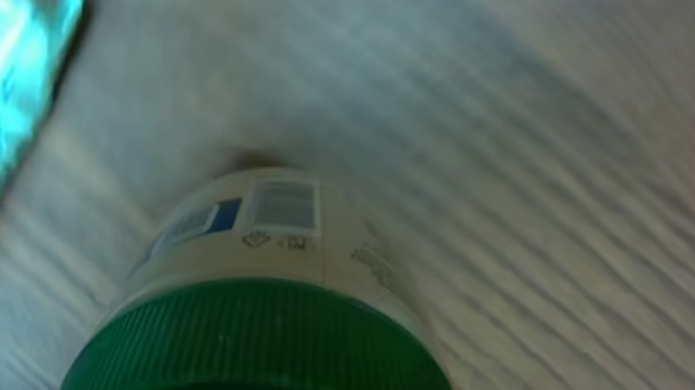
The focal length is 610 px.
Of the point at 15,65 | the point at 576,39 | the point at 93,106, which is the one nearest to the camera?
the point at 15,65

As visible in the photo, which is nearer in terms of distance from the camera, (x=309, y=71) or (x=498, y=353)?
(x=309, y=71)

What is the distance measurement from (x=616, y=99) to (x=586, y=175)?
0.085 feet

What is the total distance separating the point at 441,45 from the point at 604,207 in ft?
0.26

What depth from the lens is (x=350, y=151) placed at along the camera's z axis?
195mm

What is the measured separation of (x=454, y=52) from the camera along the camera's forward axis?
0.20 meters

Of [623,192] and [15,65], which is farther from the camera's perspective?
[623,192]

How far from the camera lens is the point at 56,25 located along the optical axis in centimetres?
15.7

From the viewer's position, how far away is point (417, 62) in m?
0.19

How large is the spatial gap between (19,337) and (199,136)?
0.296 feet

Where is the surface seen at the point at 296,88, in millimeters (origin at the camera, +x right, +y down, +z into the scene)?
(-16, -33, 187)

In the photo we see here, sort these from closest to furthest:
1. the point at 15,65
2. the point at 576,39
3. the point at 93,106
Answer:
the point at 15,65 < the point at 93,106 < the point at 576,39

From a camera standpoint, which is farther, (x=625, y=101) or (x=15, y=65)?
(x=625, y=101)

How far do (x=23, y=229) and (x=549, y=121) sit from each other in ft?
0.57

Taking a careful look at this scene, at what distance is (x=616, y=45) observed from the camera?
20.5 centimetres

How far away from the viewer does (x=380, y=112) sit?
7.65 inches

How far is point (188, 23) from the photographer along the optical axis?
177 millimetres

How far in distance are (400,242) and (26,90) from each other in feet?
0.41

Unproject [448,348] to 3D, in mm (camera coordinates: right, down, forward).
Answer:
(35, 54, 218)

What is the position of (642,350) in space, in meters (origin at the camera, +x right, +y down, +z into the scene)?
(0.106, 0.057, 0.233)

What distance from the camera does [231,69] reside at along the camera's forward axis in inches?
7.17

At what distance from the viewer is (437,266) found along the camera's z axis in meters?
0.21

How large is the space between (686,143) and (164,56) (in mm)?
174
